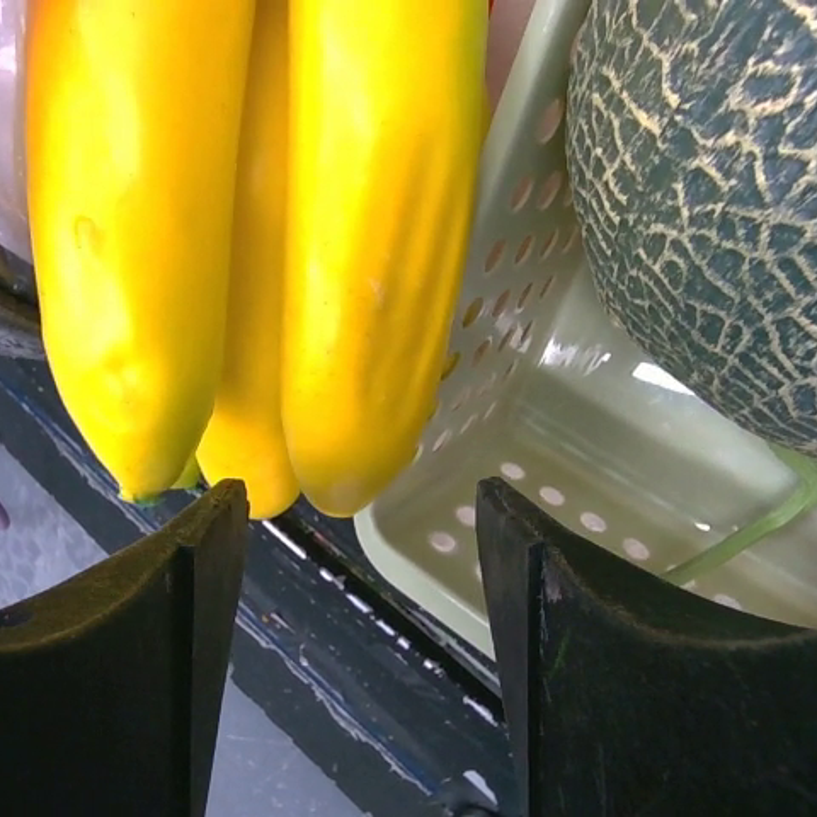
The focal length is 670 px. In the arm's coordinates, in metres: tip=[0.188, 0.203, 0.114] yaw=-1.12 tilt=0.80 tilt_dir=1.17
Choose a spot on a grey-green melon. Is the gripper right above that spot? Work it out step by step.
Grey-green melon: pixel (734, 135)
Going straight down, the gripper lands at: (360, 488)
Error right in the image ~ 0.066 m
Error up in the image ~ 0.069 m
Image right, in the arm's axes = (cos(yaw), sin(yaw)) = (cos(-1.12), sin(-1.12)) = (0.436, -0.900)
Image up, in the arm's axes = (-sin(yaw), cos(yaw)) = (0.900, 0.436)
Move = error right * image right + error up * image up = 0.066 * (0.436, -0.900) + 0.069 * (0.900, 0.436) = (0.091, -0.029) m
Goal = tip + move = (0.188, 0.203) + (0.091, -0.029) = (0.279, 0.174) m
Distance to move = sqrt(0.091**2 + (-0.029)**2) = 0.096 m
Lined up (within 0.02 m)? 0.096 >= 0.02, so no
